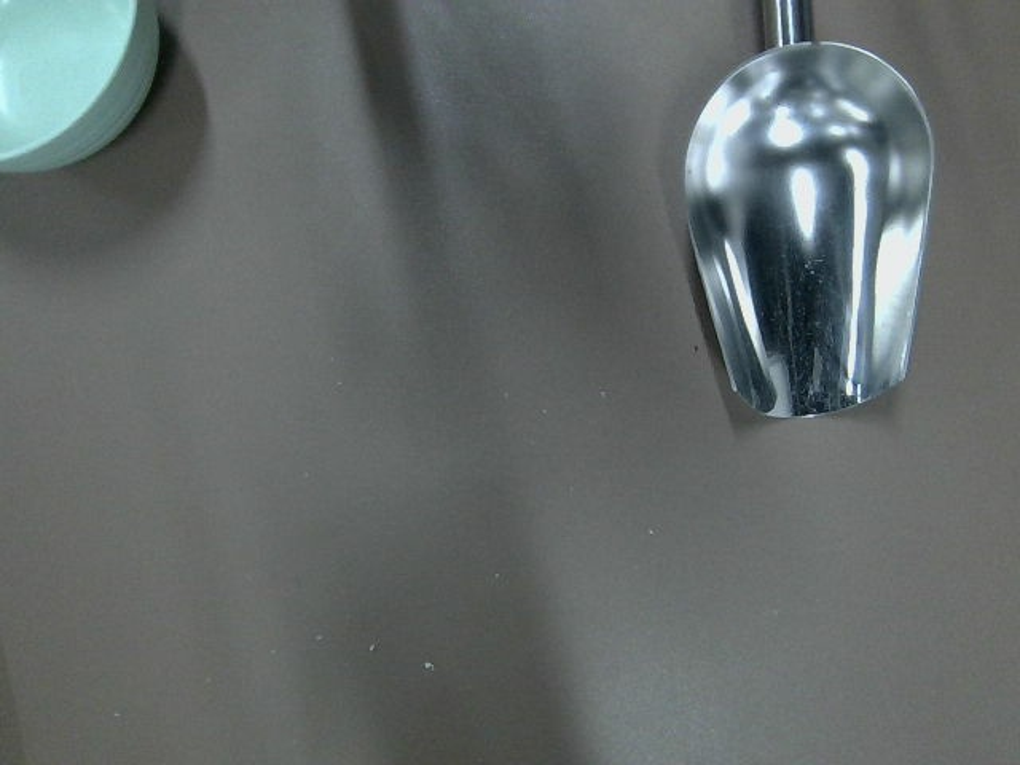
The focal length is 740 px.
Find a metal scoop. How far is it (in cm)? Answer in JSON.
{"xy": [808, 155], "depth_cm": 29.2}
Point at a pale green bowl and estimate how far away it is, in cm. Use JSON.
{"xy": [75, 56], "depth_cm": 35.7}
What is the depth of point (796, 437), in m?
0.317
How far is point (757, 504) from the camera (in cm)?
31.7
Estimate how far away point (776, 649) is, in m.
0.312
